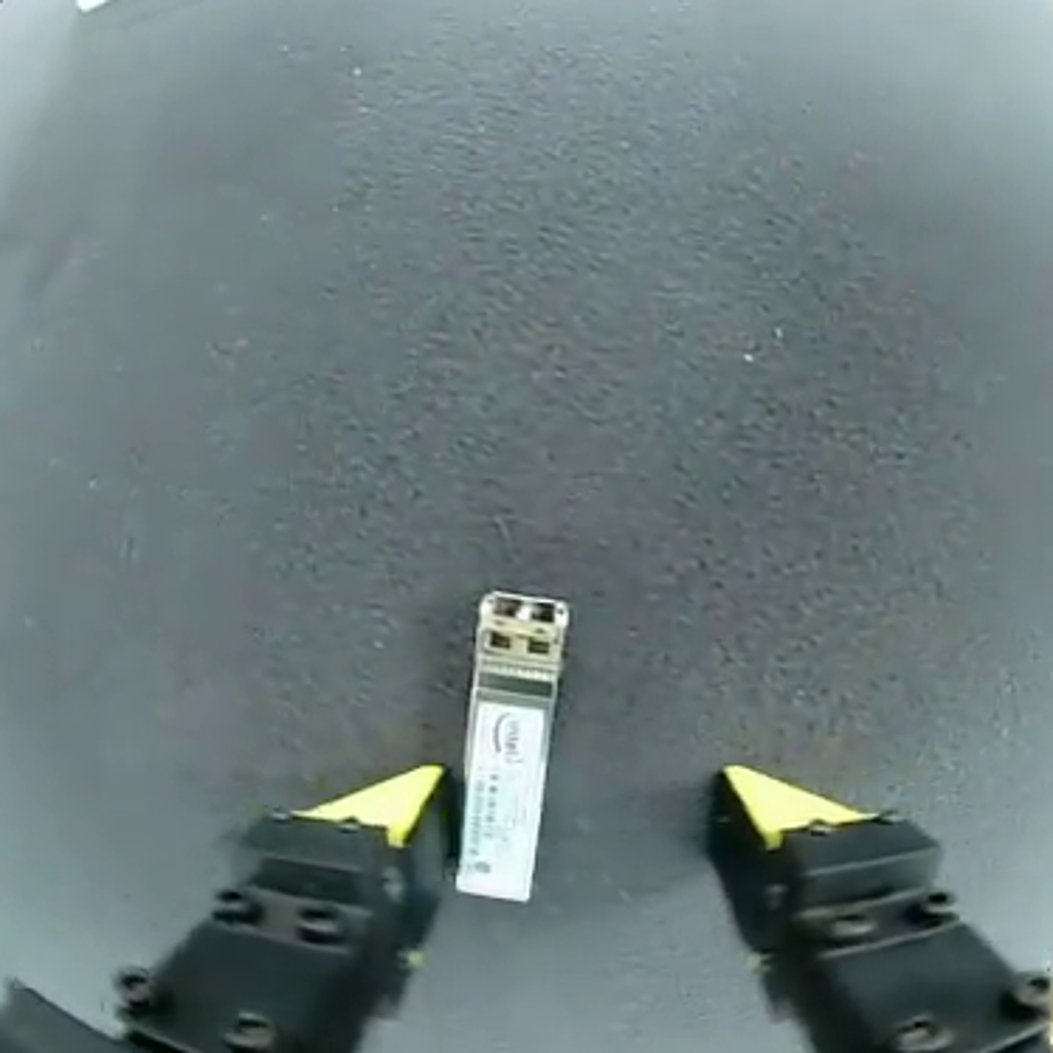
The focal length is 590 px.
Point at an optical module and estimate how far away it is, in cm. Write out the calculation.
Location: (502, 750)
Endpoints: (466, 742), (550, 751)
Span in the image = √((550 - 466)² + (751 - 742)²) = 84 px
Real span ≈ 1.4 cm
Distance = focal length × real span / span in the image = 590 × 1.4 / 84 = 9.8 cm
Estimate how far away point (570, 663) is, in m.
0.10
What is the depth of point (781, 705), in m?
0.10
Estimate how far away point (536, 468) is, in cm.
9.9
